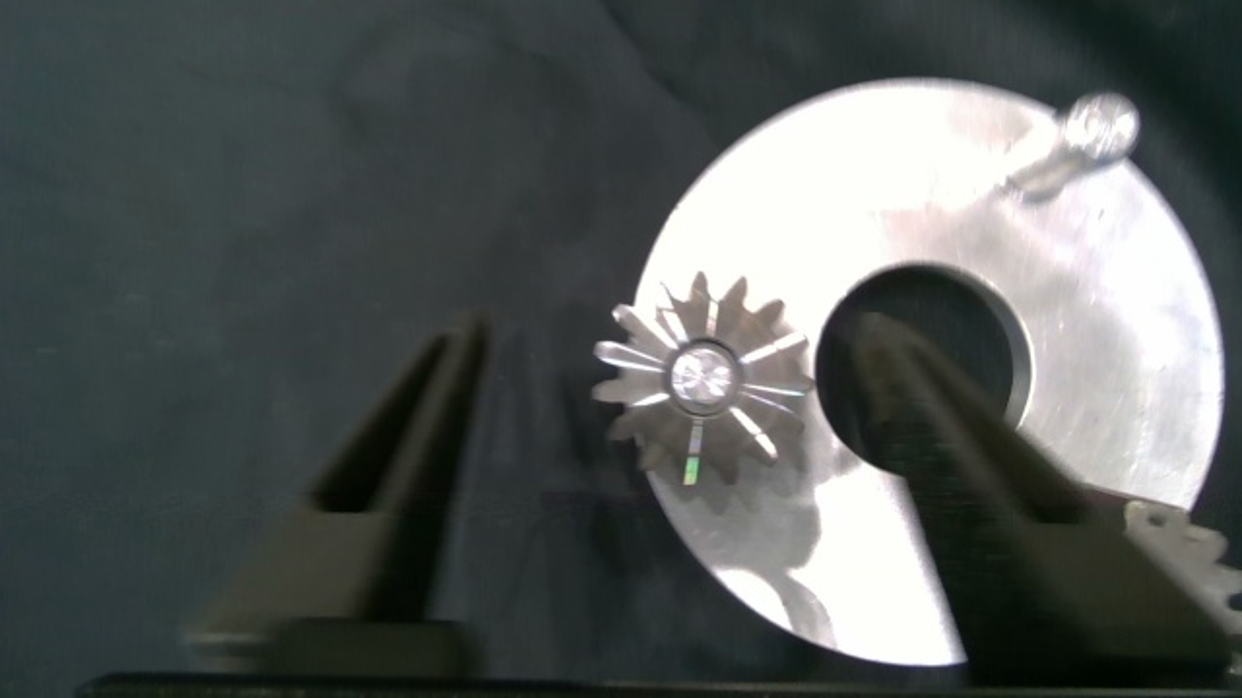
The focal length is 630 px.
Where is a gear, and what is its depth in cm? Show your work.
Location: (713, 384)
Endpoints: (621, 415), (806, 341)
Apparent span = √((806 - 621)² + (415 - 341)²) = 199 px
True span ≈ 4.2 cm
Distance = focal length × true span / apparent span = 630 × 4.2 / 199 = 13.3 cm
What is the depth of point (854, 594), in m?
0.140
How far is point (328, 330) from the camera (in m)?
0.153
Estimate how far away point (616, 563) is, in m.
0.150
